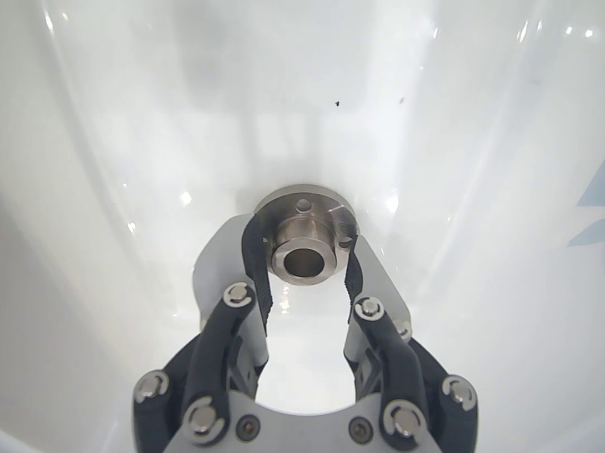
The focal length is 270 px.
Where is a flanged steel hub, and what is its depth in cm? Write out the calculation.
Pixel: (306, 258)
Opposite edges: (298, 185), (321, 282)
Size in the image = sqrt((321 - 298)^2 + (282 - 185)^2) = 100 px
True size: about 5.0 cm
Depth = focal length * true size / size in the image = 270 * 5.0 / 100 = 13.5 cm
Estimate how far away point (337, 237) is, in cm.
13.1
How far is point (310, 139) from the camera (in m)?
0.110
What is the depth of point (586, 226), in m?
0.139
